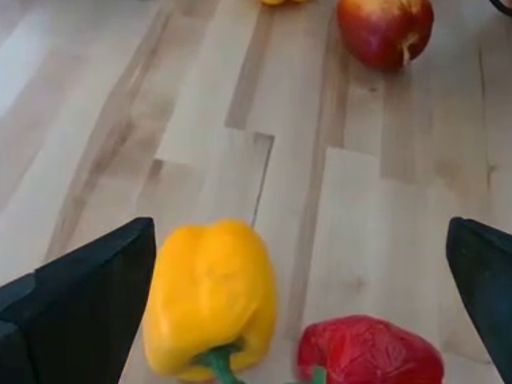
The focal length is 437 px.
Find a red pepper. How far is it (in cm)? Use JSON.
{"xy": [370, 357], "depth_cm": 21.2}
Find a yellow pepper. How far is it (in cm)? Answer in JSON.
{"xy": [210, 297], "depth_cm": 21.3}
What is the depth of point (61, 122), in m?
0.353
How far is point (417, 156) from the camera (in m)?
0.358
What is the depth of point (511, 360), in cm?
8.4
